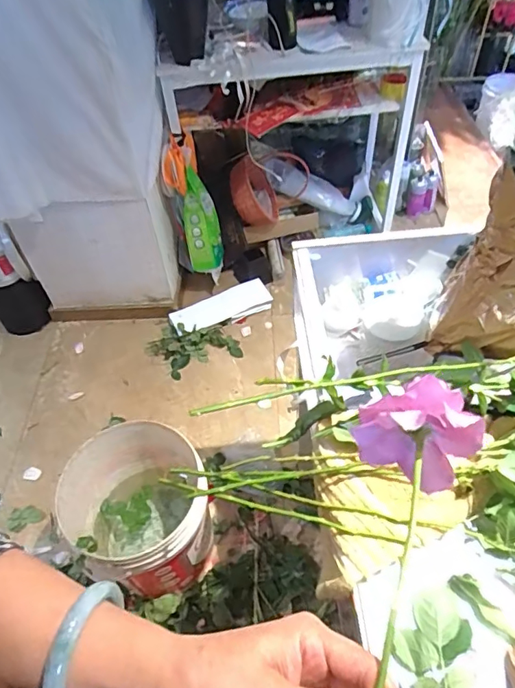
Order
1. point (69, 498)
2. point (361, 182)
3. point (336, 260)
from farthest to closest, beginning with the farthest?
point (361, 182) > point (69, 498) > point (336, 260)

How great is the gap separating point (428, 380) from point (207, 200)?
140.4 cm

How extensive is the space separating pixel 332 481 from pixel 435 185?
1.701 m

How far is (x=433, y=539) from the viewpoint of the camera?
0.519m

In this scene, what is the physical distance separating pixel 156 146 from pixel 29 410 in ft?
2.957

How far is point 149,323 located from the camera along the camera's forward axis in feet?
5.725

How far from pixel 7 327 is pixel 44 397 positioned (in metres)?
0.348

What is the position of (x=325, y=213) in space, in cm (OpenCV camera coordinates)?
(26.7, -51.4, 193.4)

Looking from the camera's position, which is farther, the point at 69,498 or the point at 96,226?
the point at 96,226

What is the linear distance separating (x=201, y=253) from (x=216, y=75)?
21.38 inches

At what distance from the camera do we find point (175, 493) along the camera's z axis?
1.283 meters

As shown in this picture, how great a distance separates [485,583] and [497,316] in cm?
29.0

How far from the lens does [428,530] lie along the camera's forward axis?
0.522m

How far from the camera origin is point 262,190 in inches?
77.26

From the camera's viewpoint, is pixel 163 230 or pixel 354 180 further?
pixel 354 180

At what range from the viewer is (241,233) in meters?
1.829

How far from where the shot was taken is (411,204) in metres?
2.021

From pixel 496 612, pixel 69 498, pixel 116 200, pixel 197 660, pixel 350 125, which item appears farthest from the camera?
pixel 350 125

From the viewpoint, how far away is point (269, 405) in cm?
147.8

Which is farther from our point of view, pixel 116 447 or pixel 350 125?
pixel 350 125

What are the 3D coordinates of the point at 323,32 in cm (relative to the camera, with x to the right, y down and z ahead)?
(20.2, -95.3, 148.7)

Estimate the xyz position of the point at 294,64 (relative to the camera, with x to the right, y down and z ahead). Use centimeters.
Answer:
(10.9, -82.5, 144.1)

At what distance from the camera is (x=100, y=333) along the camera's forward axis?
1.727 meters
